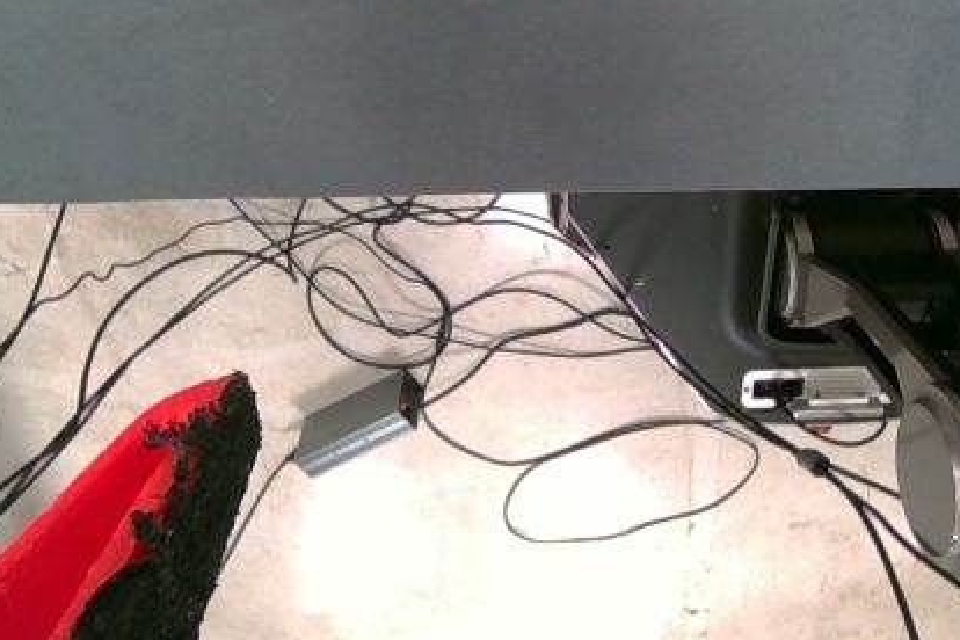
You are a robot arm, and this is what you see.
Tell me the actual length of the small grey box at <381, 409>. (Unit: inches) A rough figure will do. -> 9 in
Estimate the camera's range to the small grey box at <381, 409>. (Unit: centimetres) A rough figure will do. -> 137 cm
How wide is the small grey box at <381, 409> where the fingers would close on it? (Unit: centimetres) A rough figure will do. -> 9 cm
